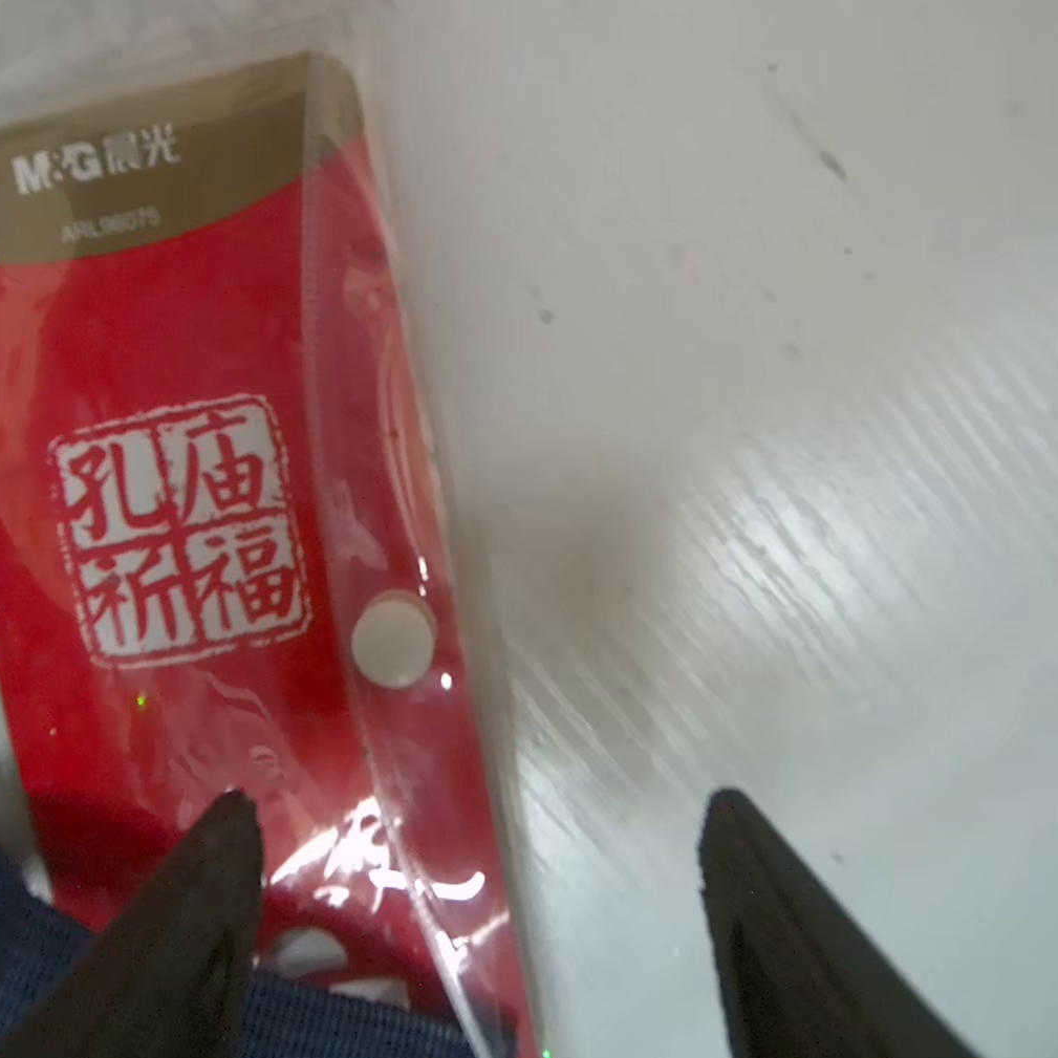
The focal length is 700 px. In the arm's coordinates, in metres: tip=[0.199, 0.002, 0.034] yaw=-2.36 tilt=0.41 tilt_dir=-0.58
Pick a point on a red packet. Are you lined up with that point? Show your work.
Red packet: at (139, 241)
Spot straight below the gripper: (475, 749)
Error right in the picture ≈ -0.050 m
Error up in the picture ≈ 0.075 m
Picture right, in the arm's axes = (cos(yaw), sin(yaw)) = (cos(-2.36), sin(-2.36)) = (-0.710, -0.704)
Picture up, in the arm's axes = (-sin(yaw), cos(yaw)) = (0.704, -0.710)
Move = error right · picture right + error up · picture up = -0.050 · (-0.710, -0.704) + 0.075 · (0.704, -0.710) = (0.088, -0.018) m
Target = tip + move = (0.199, 0.002) + (0.088, -0.018) = (0.287, -0.016) m
Length of the move = √(0.088² + (-0.018)²) = 0.090 m
Lined up (within 0.02 m)? 0.090 ≥ 0.02, so no
